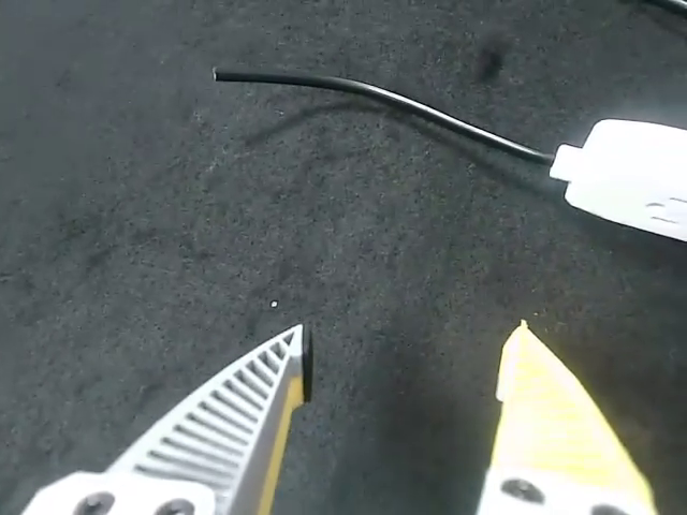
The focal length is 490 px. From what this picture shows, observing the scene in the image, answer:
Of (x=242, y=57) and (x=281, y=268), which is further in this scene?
(x=242, y=57)

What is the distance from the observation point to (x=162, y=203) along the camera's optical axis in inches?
7.55

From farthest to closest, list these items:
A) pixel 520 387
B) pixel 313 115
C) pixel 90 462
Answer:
pixel 313 115 → pixel 90 462 → pixel 520 387

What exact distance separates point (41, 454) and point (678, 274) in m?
0.219

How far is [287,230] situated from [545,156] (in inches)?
3.76

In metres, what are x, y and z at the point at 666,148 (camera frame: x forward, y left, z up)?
(0.142, -0.097, 0.030)

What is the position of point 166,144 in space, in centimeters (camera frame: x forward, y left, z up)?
(20.0, 6.7, 4.4)

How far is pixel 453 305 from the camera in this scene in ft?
0.531

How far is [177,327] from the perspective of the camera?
175 millimetres

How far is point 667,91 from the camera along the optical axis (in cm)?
17.6

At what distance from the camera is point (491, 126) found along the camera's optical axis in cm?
18.1

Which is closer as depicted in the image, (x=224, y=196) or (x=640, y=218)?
(x=640, y=218)

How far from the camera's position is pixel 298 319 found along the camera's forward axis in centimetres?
16.9

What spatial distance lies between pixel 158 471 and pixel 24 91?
20.8 centimetres

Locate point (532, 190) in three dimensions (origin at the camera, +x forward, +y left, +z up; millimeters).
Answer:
(171, -70, 21)

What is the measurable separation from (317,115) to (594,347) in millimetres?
128

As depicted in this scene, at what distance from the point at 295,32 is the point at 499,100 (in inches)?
3.52

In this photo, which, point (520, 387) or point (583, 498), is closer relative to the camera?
point (583, 498)

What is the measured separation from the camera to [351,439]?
154 mm

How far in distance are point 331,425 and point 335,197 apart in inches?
3.13

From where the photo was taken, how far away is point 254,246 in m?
0.180

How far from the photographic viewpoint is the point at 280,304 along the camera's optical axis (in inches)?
6.75

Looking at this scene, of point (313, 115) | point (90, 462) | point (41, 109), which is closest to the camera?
point (90, 462)
